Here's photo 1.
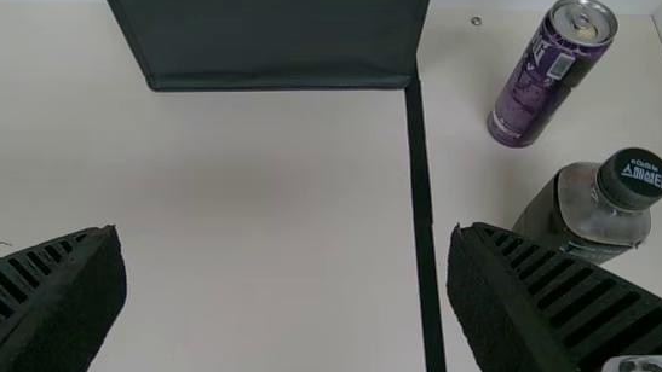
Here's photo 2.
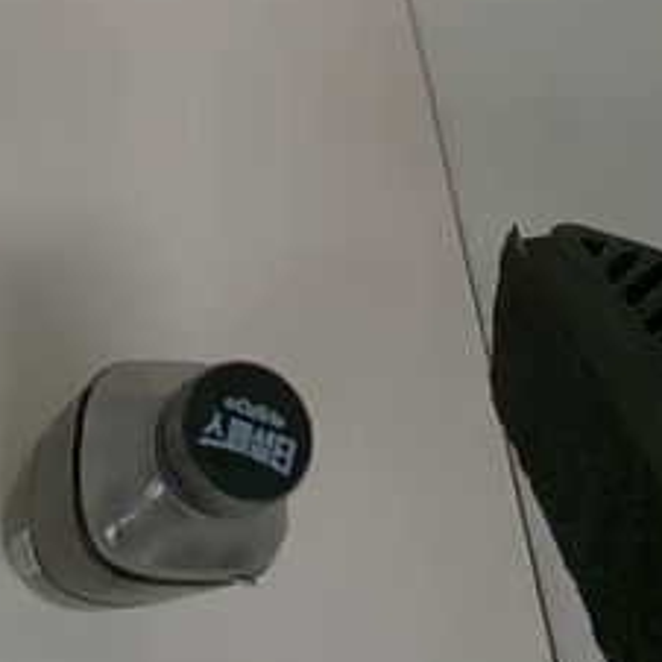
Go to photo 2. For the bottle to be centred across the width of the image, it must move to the right.
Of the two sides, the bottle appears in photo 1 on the right.
